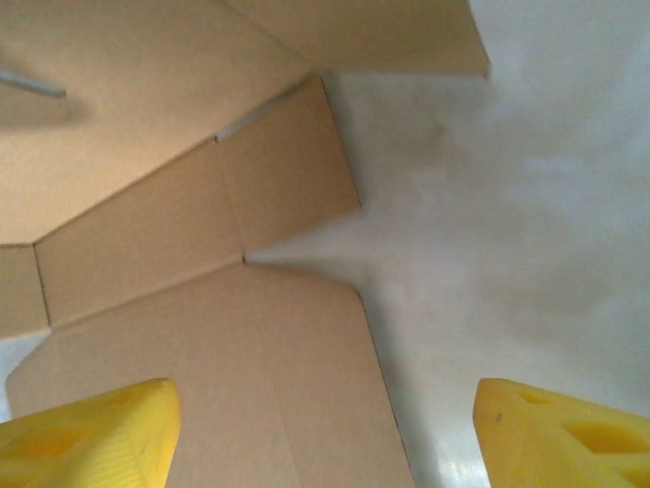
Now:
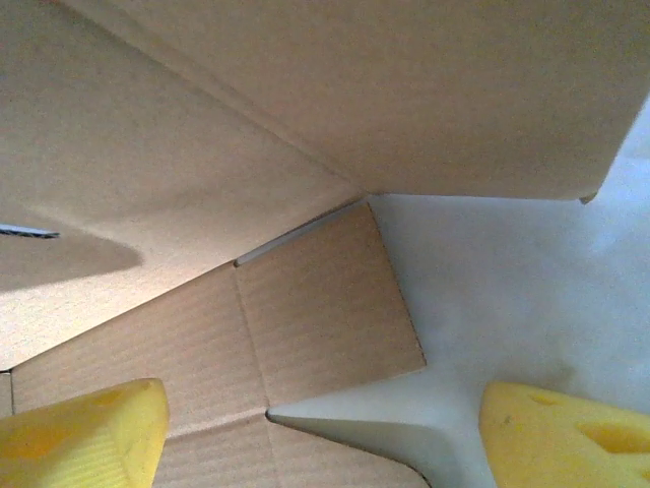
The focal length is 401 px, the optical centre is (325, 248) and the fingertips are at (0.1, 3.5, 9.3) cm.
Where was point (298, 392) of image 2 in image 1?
[266, 239]
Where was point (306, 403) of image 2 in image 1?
[273, 247]
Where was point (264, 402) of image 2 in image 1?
[240, 249]
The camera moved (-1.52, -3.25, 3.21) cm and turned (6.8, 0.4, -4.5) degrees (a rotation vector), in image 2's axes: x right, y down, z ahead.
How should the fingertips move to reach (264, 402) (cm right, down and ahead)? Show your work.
Match in image 1: (240, 249)
Lens distortion: small
Corrected for the turn = (240, 249) rotated by (-6.8, -0.4, 4.5) degrees = (235, 290)
Shift in y = 290 - 402 = -112 px
Pixels from centre = 290 - 248 = 42 px
Depth = (focal length * move down - pixels from centre * move ahead) / shift = (401 * (-3.25) - 42 * 3.21) / (-112) = (-1303.25 - 134.82) / (-112) = -1438.07 / (-112) = 12.8 cm
Right of the camera = (x - centre x) * depth / focal length = (264 - 325) * 12.8 / 401 = -1.9 cm
Down from the camera = (y - centre y) * depth / focal length = (402 - 248) * 12.8 / 401 = 4.9 cm
From the fingertips = (right, down, depth) - fingertips = (-1.9, 4.9, 12.8) - (0.1, 3.5, 9.3) = (-2.0, 1.4, 3.5) cm
Is that point where the fingertips would close? no
